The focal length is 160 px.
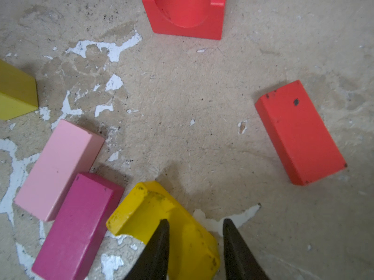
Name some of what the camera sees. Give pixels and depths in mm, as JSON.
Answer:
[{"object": "pink block", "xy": [59, 167], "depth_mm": 113}, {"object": "yellow block", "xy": [146, 213], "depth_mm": 96}]

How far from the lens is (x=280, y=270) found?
0.319ft

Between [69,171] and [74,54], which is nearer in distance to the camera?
[69,171]

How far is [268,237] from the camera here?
0.332ft

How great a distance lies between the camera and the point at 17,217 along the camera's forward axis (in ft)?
0.415

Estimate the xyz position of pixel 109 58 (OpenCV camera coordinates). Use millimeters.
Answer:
(-68, -67, 143)

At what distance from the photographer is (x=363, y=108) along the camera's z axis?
0.108 metres

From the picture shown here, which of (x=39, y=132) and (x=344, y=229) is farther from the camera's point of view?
(x=39, y=132)

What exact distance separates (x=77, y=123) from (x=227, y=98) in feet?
0.404

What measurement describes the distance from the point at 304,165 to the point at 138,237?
11.0 centimetres

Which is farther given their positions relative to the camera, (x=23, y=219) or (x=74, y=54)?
(x=74, y=54)

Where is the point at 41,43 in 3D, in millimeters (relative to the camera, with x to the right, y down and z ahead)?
(-136, -86, 156)

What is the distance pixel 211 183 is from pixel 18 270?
148mm

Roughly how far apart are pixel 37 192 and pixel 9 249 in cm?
5.2

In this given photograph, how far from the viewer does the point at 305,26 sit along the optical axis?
12.6 cm

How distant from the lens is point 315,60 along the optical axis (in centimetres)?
11.9

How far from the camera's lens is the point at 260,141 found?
0.372ft

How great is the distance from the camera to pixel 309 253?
0.097 metres
